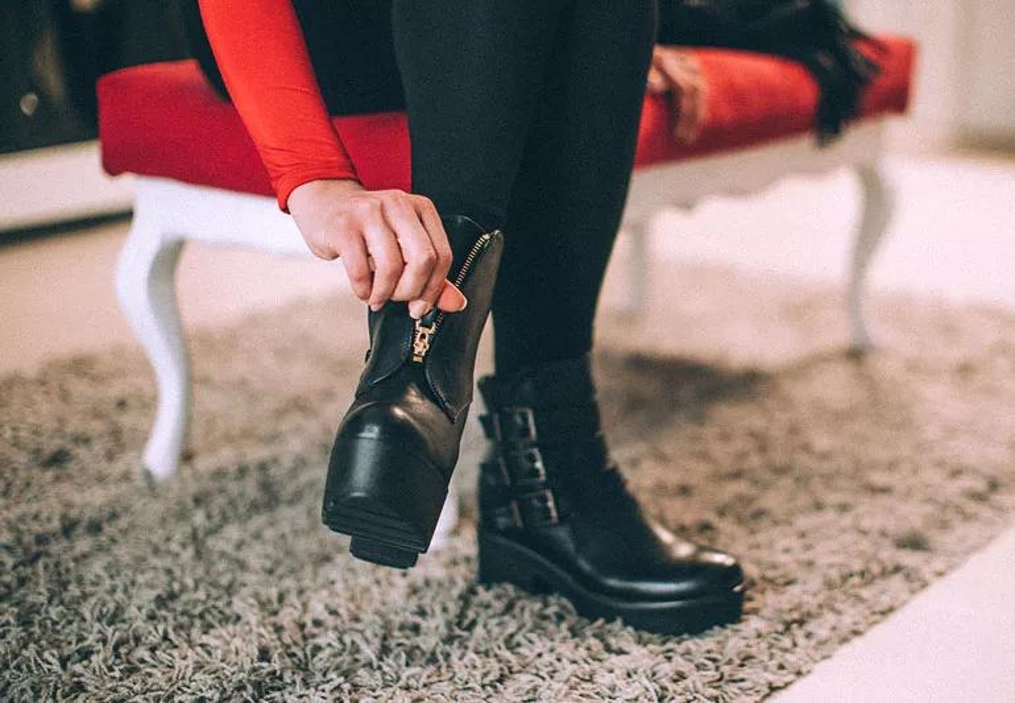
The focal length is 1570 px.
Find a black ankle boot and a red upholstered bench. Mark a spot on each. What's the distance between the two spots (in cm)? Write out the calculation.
Black ankle boot: pixel (411, 412), depth ~ 118.8 cm
Red upholstered bench: pixel (243, 210), depth ~ 156.1 cm
Difference in the image plane ~ 26.6 cm
Depth difference = 156.1 - 118.8 = 37.3 cm
Total distance = sqrt(difference in the image plane**2 + depth difference**2) = sqrt(26.6**2 + 37.3**2) = 45.8 cm
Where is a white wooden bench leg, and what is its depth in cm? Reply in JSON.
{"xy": [156, 334], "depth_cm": 168.0}
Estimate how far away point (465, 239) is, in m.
1.223
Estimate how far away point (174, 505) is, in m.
1.643
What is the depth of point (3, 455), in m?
1.766
